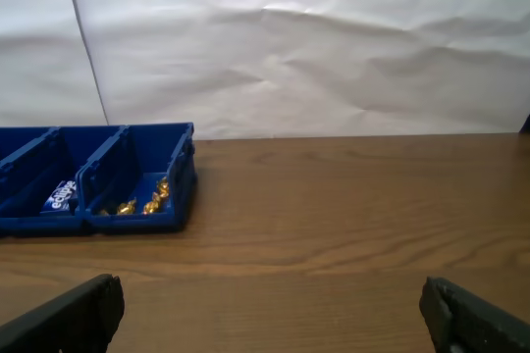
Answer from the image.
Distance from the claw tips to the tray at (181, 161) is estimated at 32.1 cm.
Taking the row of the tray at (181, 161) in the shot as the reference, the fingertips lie below it.
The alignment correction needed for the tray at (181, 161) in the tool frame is 12.1 cm left and 9.3 cm down.
